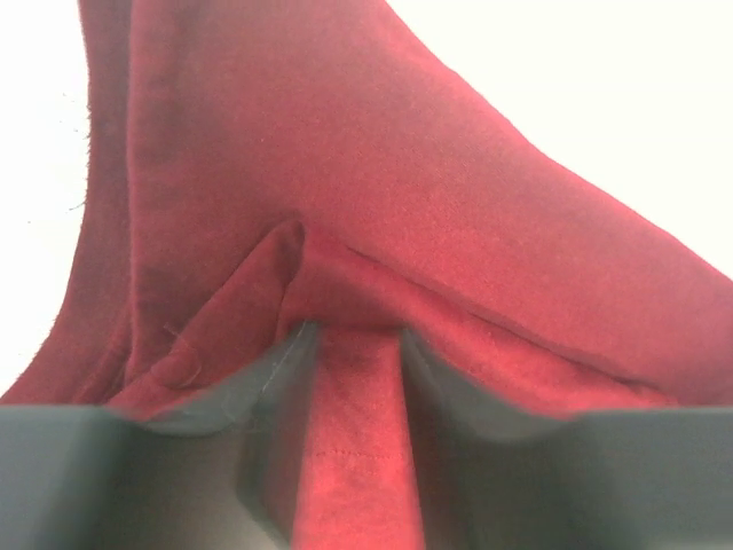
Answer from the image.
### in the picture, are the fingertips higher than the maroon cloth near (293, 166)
No

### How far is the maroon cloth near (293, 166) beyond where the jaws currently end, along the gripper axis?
2.4 cm

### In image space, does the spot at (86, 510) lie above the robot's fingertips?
No

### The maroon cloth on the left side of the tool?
Yes

